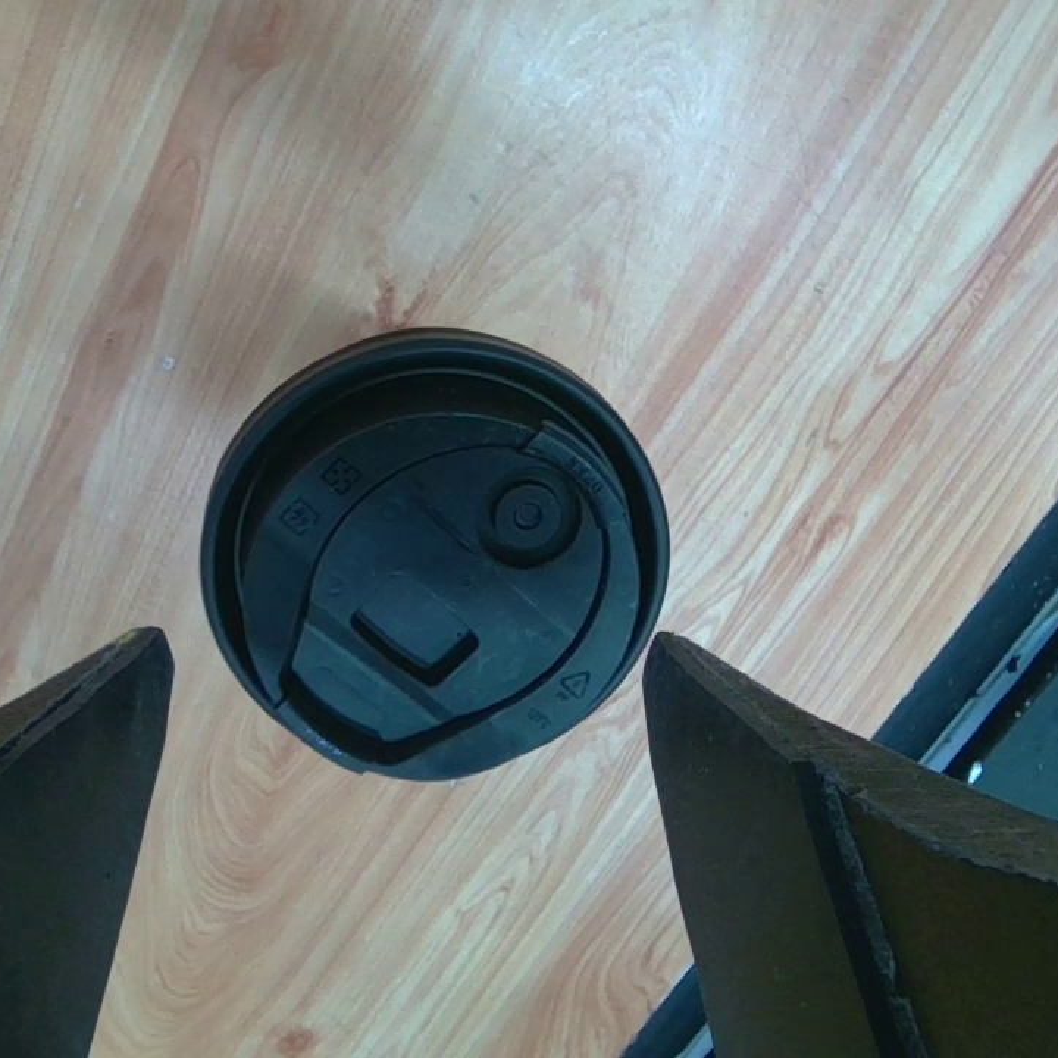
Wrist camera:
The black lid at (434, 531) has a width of 0.09 m.
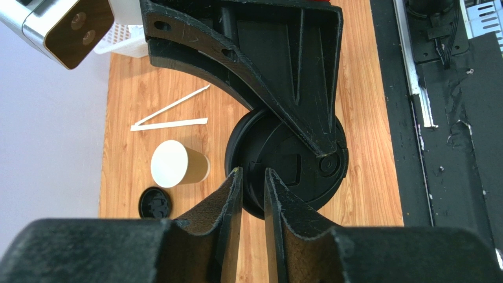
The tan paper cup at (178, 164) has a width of 0.11 m.
